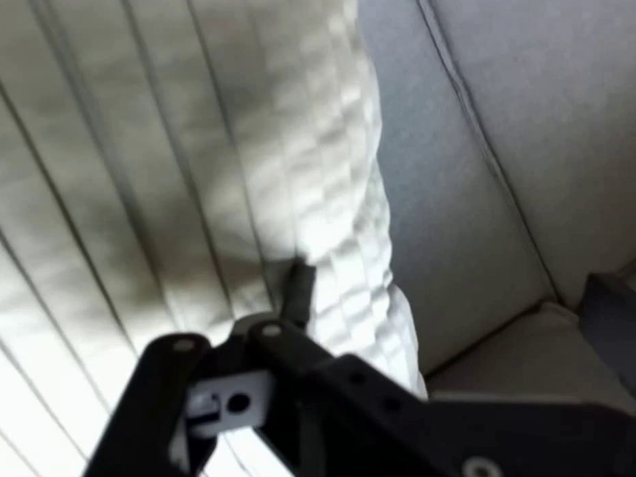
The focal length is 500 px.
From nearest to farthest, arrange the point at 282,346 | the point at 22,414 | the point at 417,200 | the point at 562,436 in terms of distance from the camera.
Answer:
the point at 562,436 → the point at 282,346 → the point at 22,414 → the point at 417,200

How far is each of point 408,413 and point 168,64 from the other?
9.8 centimetres

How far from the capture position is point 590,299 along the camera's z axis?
0.15 m

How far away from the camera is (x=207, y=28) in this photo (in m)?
0.13

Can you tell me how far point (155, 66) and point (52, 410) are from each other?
0.10 metres

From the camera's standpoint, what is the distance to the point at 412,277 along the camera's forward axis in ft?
1.23

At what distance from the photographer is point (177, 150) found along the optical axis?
13.3 centimetres

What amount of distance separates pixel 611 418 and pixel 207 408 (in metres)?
0.08

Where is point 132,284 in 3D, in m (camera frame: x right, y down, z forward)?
(-0.050, 0.013, 0.139)

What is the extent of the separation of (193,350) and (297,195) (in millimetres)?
61

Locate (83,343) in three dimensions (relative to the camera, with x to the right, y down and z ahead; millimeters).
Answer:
(-63, 28, 139)

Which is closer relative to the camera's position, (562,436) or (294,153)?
(562,436)

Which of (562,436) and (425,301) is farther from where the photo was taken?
(425,301)

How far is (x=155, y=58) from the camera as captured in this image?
0.406 ft

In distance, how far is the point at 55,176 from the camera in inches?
4.85

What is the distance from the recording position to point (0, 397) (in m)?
0.14

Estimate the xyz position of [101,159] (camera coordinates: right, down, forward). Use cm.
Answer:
(-5.3, -1.9, 12.6)

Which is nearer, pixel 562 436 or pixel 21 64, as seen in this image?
pixel 562 436

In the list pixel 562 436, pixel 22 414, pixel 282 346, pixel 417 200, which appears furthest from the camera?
pixel 417 200

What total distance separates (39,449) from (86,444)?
0.47 inches

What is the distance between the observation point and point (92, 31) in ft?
0.39

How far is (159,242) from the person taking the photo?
0.14 m

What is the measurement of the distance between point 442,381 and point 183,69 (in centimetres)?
36.9
